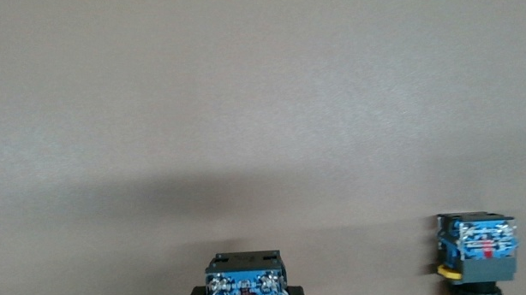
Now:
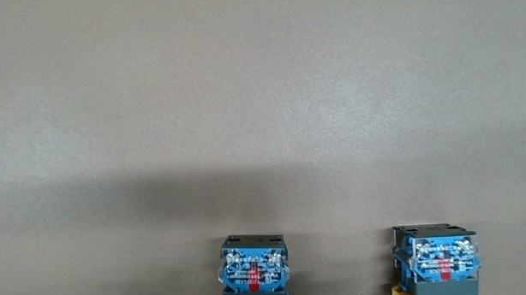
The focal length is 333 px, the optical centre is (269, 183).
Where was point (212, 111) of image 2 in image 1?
[284, 115]
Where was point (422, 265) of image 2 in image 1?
[468, 245]
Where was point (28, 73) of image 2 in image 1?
[124, 82]
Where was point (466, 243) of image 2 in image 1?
[506, 226]
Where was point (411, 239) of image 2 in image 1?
[458, 224]
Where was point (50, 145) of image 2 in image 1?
[142, 144]
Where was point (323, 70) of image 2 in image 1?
[379, 80]
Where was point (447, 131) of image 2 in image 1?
[485, 132]
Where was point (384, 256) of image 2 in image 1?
[429, 240]
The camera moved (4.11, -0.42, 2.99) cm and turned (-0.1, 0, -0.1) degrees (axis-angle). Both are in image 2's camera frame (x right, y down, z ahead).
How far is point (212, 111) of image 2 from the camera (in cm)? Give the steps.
Match in image 1: (284, 115)
Lens distortion: small
With the camera's turn undone = (284, 115) rotated by (0.1, 0, 0.1) degrees = (284, 114)
Parallax in x = 284 - 212 = 72 px
Pixels from centre = 284 - 269 = 15 px
Depth = (focal length * move right - pixels from centre * move ahead) / parallax = (333 * 4.11 - 15 * 2.99) / 72 = (1368.63 - 44.85) / 72 = 1323.78 / 72 = 18.4 cm
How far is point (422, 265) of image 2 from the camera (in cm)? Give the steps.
Match in image 1: (468, 245)
Lens distortion: small
With the camera's turn undone = (468, 245) rotated by (0.1, 0, 0.1) degrees = (468, 245)
Parallax in x = 468 - 422 = 46 px
Pixels from centre = 468 - 269 = 199 px
Depth = (focal length * move right - pixels from centre * move ahead) / parallax = (333 * 4.11 - 199 * 2.99) / 46 = (1368.63 - 595.01) / 46 = 773.62 / 46 = 16.8 cm
